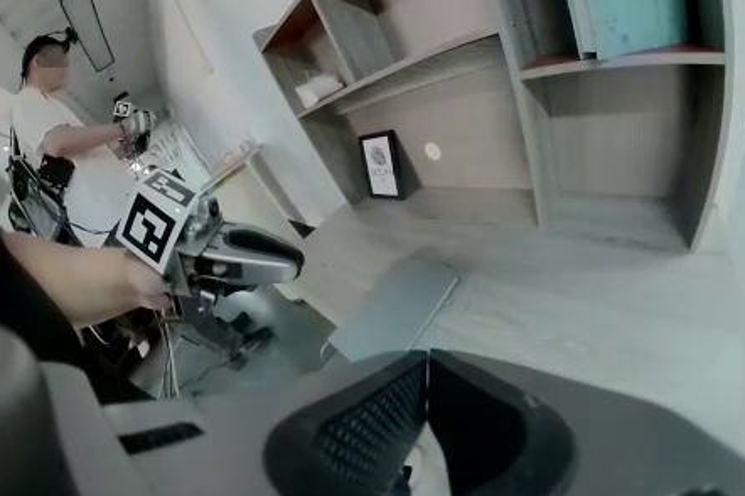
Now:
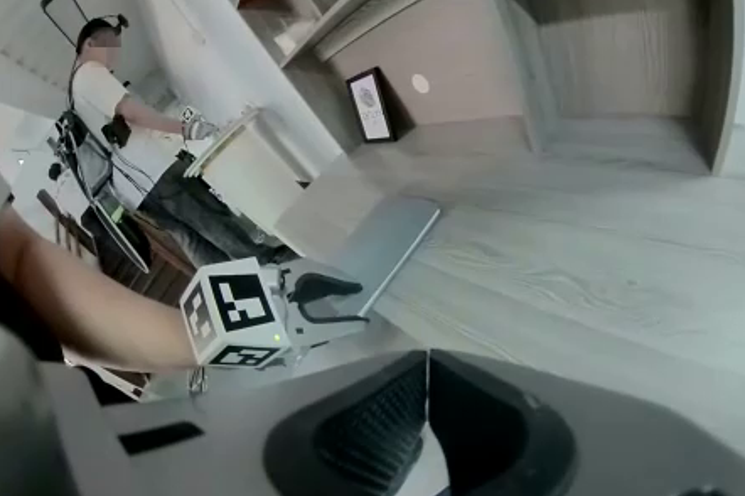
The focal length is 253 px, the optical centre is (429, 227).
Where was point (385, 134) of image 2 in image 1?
[392, 192]
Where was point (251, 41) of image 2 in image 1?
[271, 85]
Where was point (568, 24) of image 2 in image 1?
[576, 118]
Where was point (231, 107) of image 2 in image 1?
[229, 139]
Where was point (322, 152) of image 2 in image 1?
[326, 201]
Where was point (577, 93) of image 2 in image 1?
[576, 175]
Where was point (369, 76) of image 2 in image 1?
[384, 137]
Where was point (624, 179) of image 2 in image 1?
[618, 257]
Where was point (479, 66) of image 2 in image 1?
[491, 144]
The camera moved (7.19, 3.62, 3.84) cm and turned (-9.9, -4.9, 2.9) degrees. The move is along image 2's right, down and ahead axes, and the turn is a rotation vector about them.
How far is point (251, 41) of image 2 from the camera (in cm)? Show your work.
Match in image 1: (271, 85)
Lens distortion: too large to triangulate
Estimated depth ≈ 76.7 cm
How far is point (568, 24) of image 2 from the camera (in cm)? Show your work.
Match in image 1: (576, 118)
Lens distortion: too large to triangulate
Estimated depth ≈ 29.5 cm
